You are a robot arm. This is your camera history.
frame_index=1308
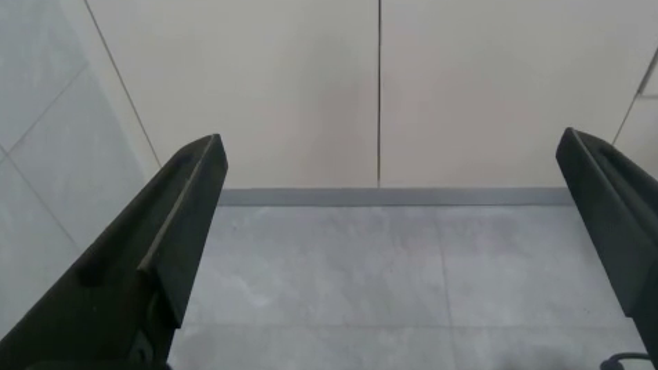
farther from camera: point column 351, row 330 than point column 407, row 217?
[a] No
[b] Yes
a
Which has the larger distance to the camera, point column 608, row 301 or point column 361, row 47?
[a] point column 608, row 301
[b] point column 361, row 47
a
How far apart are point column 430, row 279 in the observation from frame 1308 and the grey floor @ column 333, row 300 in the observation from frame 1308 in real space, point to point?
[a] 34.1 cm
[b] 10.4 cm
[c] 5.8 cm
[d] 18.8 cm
d
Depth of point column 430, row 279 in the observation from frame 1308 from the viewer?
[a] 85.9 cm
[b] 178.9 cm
a
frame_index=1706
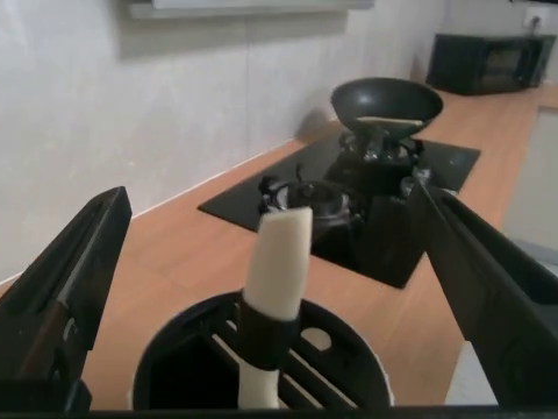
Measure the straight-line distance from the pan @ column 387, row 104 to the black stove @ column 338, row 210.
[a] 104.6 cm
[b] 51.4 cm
b
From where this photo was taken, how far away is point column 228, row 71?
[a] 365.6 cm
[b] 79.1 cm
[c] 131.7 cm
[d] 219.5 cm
b
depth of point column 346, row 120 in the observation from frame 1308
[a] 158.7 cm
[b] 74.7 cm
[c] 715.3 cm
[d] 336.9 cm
b
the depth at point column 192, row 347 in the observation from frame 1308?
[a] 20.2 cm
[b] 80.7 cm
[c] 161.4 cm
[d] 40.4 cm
b
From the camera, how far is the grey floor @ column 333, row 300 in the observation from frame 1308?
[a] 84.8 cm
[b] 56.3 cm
a
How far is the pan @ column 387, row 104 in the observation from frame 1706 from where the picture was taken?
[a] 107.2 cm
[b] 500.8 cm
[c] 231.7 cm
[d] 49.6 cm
a
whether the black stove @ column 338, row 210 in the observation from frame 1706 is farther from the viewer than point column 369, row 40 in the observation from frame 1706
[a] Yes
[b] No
b
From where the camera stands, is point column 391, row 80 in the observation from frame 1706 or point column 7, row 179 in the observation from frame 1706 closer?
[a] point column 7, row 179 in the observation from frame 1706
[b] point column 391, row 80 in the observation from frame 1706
a
